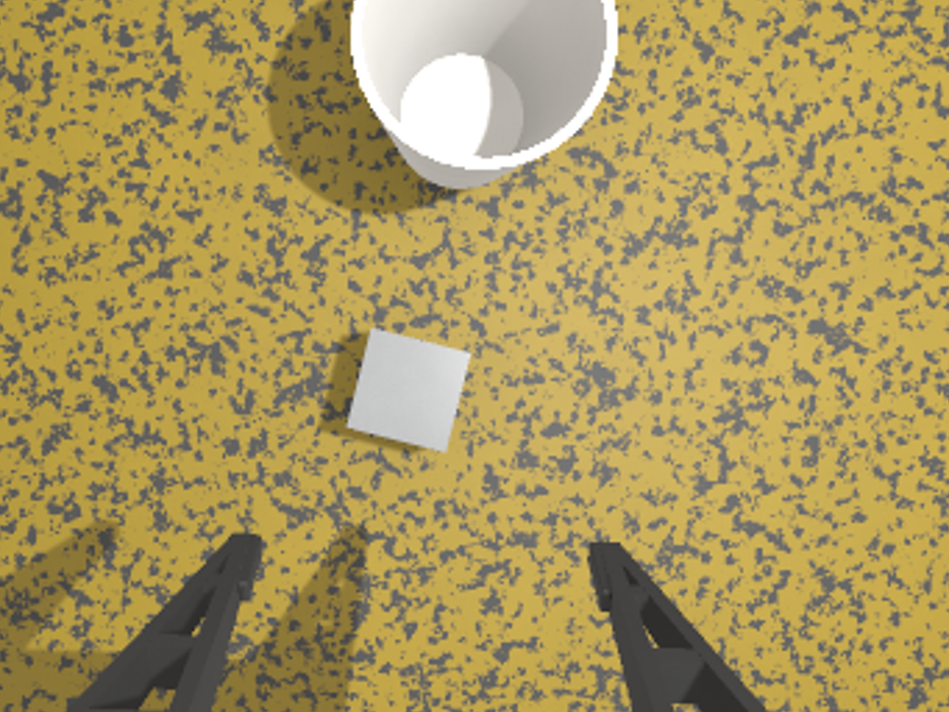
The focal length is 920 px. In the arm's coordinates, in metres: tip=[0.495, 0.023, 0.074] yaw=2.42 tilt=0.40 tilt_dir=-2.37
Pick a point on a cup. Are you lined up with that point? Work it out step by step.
Cup: pixel (482, 40)
Going straight down, the gripper lands at: (411, 458)
Gap right in the image ≈ 0.023 m
Gap up in the image ≈ 0.154 m
Image right, in the arm's axes = (cos(yaw), sin(yaw)) = (cos(2.42), sin(2.42)) = (-0.751, 0.661)
Image up, in the arm's axes = (-sin(yaw), cos(yaw)) = (-0.661, -0.751)
Move = gap right × image right + gap up × image up = 0.023 × (-0.751, 0.661) + 0.154 × (-0.661, -0.751) = (-0.119, -0.100) m
Target = tip + move = (0.495, 0.023) + (-0.119, -0.100) = (0.376, -0.077) m
Distance to move = √((-0.119)² + (-0.100)²) = 0.155 m
Lined up (within 0.02 m)? 0.155 ≥ 0.02, so no
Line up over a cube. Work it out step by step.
Cube: pixel (407, 390)
Going straight down, the gripper lands at: (411, 458)
Gap right in the image ≈ -0.002 m
Gap up in the image ≈ 0.028 m
Image right, in the arm's axes = (cos(yaw), sin(yaw)) = (cos(2.42), sin(2.42)) = (-0.751, 0.661)
Image up, in the arm's axes = (-sin(yaw), cos(yaw)) = (-0.661, -0.751)
Move = gap right × image right + gap up × image up = -0.002 × (-0.751, 0.661) + 0.028 × (-0.661, -0.751) = (-0.017, -0.022) m
Target = tip + move = (0.495, 0.023) + (-0.017, -0.022) = (0.478, 0.001) m
Distance to move = √((-0.017)² + (-0.022)²) = 0.028 m
Lined up to begin with (within 0.02 m)? 0.028 ≥ 0.02, so no
